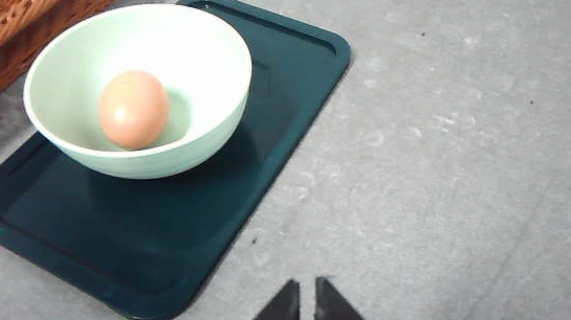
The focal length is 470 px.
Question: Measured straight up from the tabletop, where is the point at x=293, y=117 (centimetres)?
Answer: 0 cm

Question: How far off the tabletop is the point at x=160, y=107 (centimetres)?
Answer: 4 cm

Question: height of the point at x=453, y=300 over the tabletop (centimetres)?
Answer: 0 cm

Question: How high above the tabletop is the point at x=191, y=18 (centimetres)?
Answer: 6 cm

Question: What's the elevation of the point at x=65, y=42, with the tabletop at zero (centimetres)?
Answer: 6 cm

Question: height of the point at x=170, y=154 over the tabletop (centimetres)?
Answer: 5 cm

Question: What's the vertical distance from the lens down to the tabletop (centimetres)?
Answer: 27 cm

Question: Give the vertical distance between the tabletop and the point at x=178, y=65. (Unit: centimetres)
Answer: 3 cm

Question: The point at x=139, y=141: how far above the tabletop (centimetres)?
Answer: 3 cm

